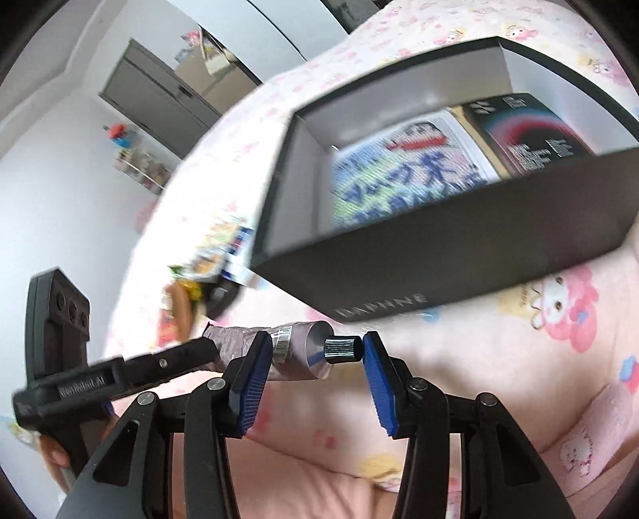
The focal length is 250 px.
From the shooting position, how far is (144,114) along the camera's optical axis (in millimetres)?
1781

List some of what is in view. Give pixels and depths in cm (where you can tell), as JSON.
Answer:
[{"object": "dark carton", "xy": [527, 132]}, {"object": "black cap", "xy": [342, 350], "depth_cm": 11.0}, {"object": "blue-patterned pack", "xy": [399, 180]}]

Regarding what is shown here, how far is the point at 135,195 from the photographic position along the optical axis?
1.835 metres

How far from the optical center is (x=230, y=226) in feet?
0.844

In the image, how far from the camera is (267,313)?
211 millimetres

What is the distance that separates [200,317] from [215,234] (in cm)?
9.8

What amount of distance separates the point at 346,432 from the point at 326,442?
1.8cm

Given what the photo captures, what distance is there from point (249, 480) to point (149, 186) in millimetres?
2636

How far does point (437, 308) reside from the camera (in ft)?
0.435

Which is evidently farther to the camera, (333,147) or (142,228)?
(142,228)

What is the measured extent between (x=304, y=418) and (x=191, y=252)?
1.015 ft

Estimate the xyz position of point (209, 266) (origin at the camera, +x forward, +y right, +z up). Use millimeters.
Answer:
(242, -111, 7)

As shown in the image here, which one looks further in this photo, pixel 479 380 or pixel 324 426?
pixel 324 426

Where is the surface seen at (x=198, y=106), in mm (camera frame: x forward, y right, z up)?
(1865, -1186, 1691)

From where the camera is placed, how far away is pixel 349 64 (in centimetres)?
40.6

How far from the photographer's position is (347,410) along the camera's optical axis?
5.45 inches

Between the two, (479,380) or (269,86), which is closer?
(479,380)

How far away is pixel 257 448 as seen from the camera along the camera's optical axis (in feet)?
0.523
